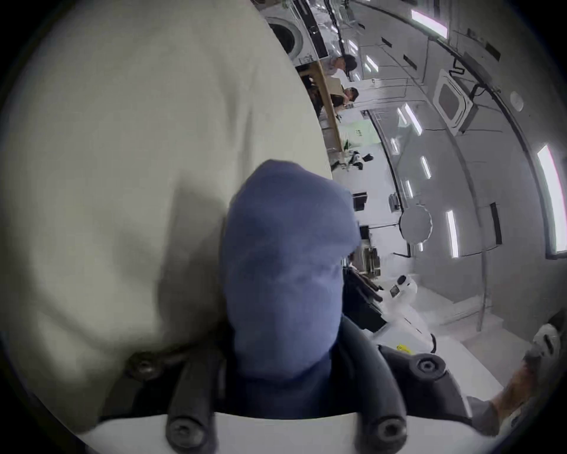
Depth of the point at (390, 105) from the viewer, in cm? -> approximately 477.5 cm
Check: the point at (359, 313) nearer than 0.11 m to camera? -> no
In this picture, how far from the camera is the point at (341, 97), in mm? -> approximately 1872 mm
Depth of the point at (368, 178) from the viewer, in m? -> approximately 5.432 m
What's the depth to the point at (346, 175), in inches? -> approximately 215.8 in
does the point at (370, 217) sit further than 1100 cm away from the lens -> no
